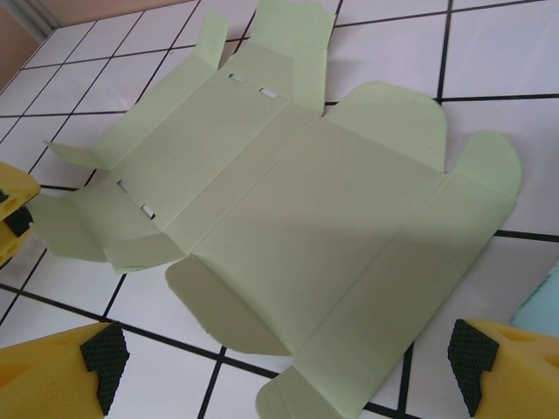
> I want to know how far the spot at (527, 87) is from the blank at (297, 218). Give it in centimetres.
17.2 centimeters
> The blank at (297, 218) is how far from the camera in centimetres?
23.0 centimeters
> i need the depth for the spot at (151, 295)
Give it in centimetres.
23.8 centimeters
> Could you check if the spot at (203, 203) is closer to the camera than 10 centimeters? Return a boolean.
false
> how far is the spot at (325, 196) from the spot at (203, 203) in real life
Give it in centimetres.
9.5 centimeters
